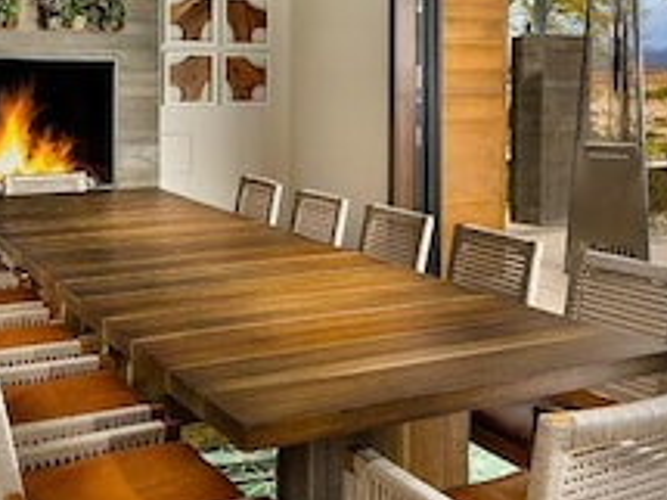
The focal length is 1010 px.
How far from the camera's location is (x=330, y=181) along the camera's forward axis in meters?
7.15

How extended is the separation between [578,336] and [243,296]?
2.98 ft

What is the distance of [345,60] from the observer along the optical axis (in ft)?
22.5

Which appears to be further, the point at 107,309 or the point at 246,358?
the point at 107,309

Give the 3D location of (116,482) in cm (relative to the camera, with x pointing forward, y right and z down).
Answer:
(228, -47, 49)

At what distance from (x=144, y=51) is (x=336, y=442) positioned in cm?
494

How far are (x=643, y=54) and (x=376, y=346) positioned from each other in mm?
4756

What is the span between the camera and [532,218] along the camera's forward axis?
9.33 m

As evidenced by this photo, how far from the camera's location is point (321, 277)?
3.05 m

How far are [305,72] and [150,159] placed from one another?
1319 millimetres

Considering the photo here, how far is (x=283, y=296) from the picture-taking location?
9.19 feet

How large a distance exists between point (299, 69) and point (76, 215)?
3.47 metres

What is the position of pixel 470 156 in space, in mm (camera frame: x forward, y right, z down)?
(6617, 893, -620)

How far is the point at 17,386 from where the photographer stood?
2.96m

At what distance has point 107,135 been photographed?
6.81m

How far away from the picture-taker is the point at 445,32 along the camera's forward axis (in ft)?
21.2

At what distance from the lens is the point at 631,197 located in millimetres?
5865

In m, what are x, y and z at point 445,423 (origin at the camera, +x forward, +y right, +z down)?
(2.72, 0.29, 0.44)

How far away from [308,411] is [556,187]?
25.1 ft
